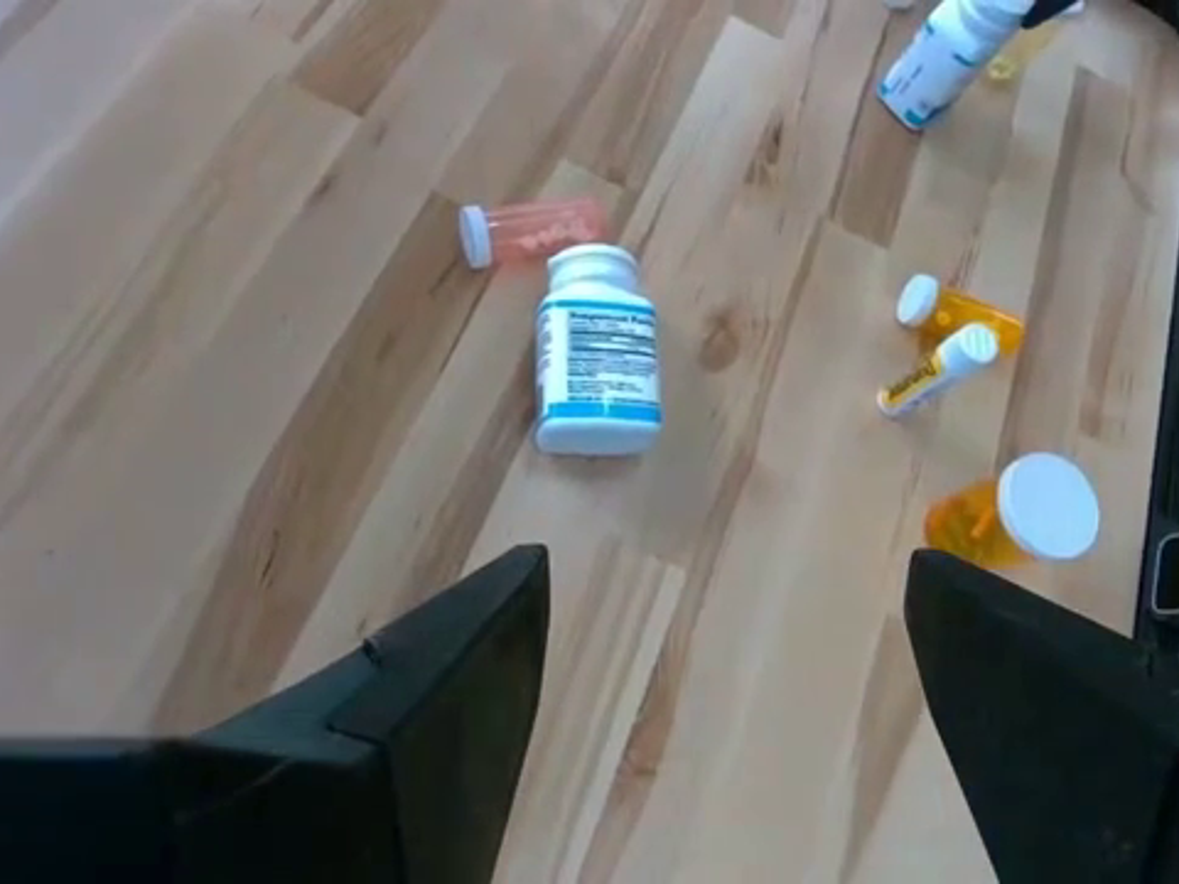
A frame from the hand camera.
The depth of the orange bottle @ (526, 232) is 36 cm.
The photo places the small white-capped bottle @ (968, 352) at a depth of 33 cm.
The white-capped medicine bottle @ (598, 367) has a width of 5 cm.
